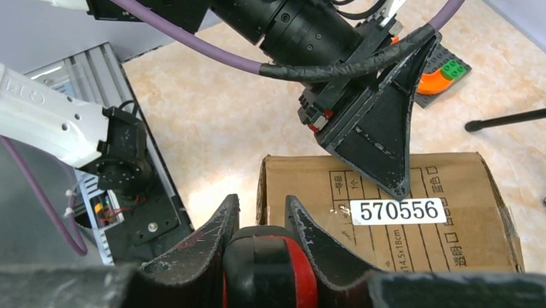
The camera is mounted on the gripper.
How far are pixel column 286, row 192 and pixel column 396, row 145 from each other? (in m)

0.088 meters

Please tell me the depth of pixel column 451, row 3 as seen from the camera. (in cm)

17.4 centimeters

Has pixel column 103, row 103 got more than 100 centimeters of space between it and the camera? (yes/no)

no

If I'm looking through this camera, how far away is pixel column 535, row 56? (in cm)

61.0 centimeters

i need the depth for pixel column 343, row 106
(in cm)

23.1 centimeters

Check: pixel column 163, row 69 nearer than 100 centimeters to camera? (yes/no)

yes

